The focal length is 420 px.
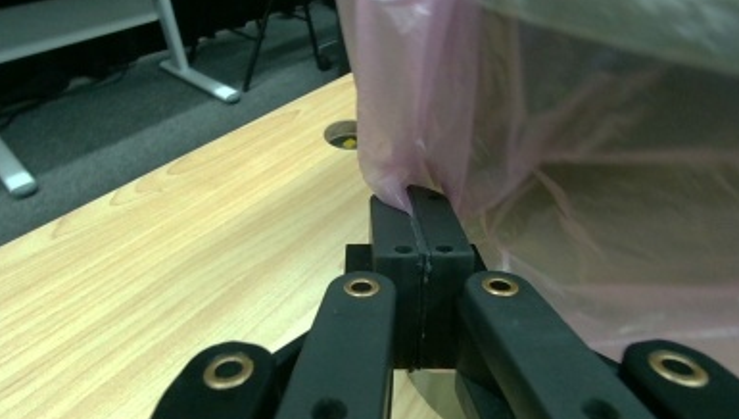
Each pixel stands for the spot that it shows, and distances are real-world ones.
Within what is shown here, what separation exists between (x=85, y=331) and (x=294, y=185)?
0.164 metres

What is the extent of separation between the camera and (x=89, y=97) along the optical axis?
1719 millimetres

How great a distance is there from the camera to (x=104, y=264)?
266 millimetres

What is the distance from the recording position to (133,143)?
4.897ft

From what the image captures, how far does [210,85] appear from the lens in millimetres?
1751

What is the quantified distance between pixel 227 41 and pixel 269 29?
26.7 centimetres

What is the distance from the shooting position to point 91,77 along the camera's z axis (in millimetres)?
1789

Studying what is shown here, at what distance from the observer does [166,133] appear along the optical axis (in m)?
1.541

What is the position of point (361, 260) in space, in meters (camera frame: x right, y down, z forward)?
(-0.002, 0.012, 0.095)

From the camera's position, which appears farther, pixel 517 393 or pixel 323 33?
pixel 323 33

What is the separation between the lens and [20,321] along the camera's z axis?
0.233 metres

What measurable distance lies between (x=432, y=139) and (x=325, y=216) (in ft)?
0.651

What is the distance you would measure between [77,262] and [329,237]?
0.162 metres

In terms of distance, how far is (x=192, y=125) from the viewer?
5.196 feet

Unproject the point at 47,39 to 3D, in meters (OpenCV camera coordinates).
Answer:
(-1.115, -0.588, 1.449)

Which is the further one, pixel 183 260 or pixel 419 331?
pixel 183 260

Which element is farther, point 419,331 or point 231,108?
point 231,108
